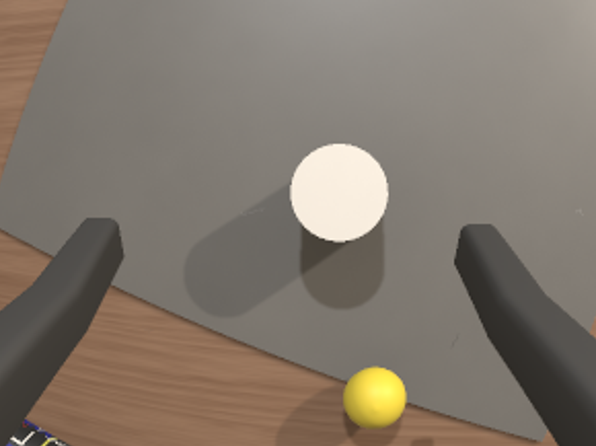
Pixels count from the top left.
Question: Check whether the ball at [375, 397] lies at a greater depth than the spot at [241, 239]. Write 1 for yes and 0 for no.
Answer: 0

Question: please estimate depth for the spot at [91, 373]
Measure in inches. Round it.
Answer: 9

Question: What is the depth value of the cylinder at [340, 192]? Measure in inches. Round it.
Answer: 7

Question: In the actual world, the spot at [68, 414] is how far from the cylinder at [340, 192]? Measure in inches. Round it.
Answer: 7

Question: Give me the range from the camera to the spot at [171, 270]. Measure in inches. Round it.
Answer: 9

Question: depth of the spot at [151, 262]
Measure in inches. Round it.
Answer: 9

